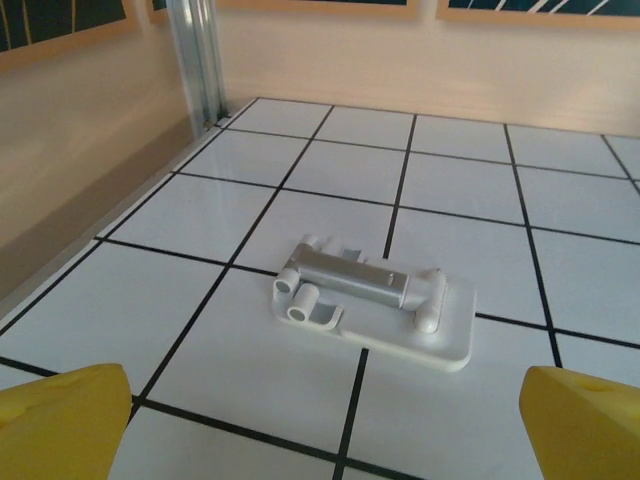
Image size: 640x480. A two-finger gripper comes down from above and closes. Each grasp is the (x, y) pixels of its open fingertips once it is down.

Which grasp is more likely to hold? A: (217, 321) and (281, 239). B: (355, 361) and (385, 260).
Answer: B

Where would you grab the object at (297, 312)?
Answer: [[294, 342], [343, 241]]

